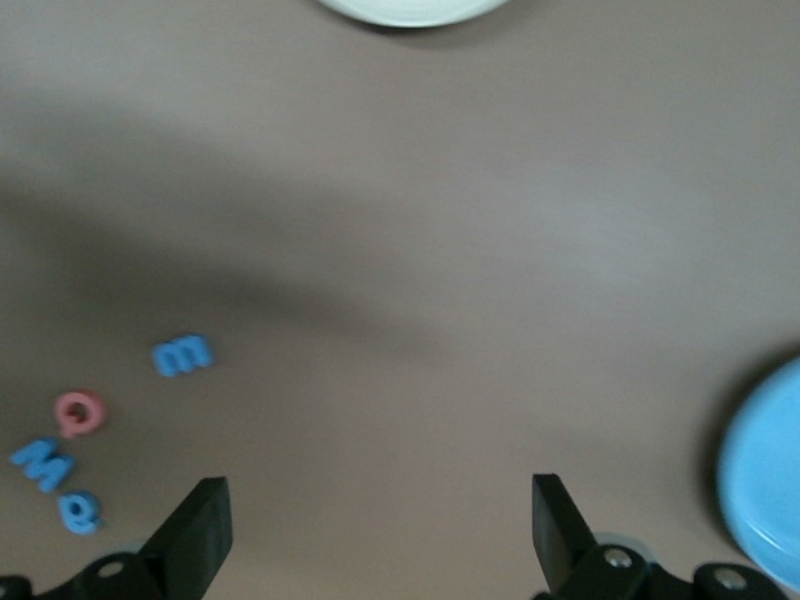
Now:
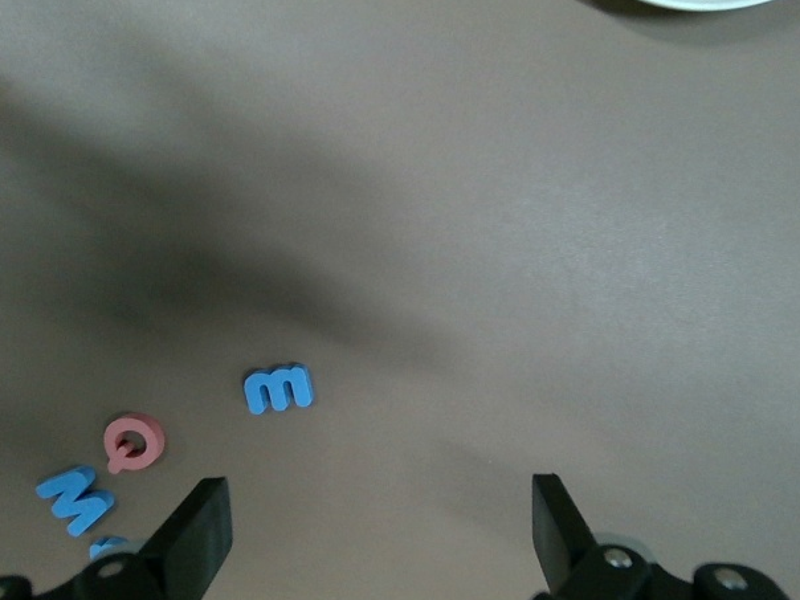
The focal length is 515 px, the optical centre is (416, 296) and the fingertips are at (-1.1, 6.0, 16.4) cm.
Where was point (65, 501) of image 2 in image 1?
[35, 465]
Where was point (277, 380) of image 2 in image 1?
[178, 347]
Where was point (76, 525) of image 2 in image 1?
[46, 483]
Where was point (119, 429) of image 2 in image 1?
[66, 402]
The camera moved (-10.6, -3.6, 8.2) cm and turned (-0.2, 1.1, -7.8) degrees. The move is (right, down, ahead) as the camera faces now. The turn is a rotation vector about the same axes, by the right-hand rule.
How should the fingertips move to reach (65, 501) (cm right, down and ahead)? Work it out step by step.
In image 1: (35, 465)
Lens distortion: small
Without the rotation = (35, 465) rotated by (0.2, -1.1, 7.8) degrees = (0, 411)
Parallax in y = 411 − 501 = -90 px
Pixels from centre = 411 − 296 = 115 px
Depth = (focal length × move down − pixels from centre × move ahead) ÷ parallax = (515 × (-3.6) − 115 × 8.2) ÷ (-90) = (-1854 − 943) ÷ (-90) = -2797 ÷ (-90) = 31.1 cm
Right of the camera ≈ -21.5 cm
Down from the camera ≈ 12.5 cm
Offset = (right, down, depth) − fingertips = (-21.5, 12.5, 31.1) − (-1.1, 6.0, 16.4) = (-20.4, 6.5, 14.7) cm
If I closed now, would that point be between the fingertips? no
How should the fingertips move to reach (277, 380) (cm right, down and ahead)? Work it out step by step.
In image 1: (178, 347)
Lens distortion: small
Without the rotation = (178, 347) rotated by (0.2, -1.1, 7.8) degrees = (161, 312)
Parallax in x = 161 − 277 = -116 px
Pixels from centre = 161 − 416 = -255 px
Depth = (focal length × move right − pixels from centre × move ahead) ÷ parallax = (515 × (-10.6) − (-255) × 8.2) ÷ (-116) = (-5459 − (-2091)) ÷ (-116) = -3368 ÷ (-116) = 29.0 cm
Right of the camera = (x − centre x) × depth ÷ focal length = (277 − 416) × 29.0 ÷ 515 = -7.8 cm
Down from the camera = (y − centre y) × depth ÷ focal length = (380 − 296) × 29.0 ÷ 515 = 4.7 cm
Offset = (right, down, depth) − fingertips = (-7.8, 4.7, 29.0) − (-1.1, 6.0, 16.4) = (-6.7, -1.3, 12.6) cm
If I closed now, would that point be between the fingertips? no
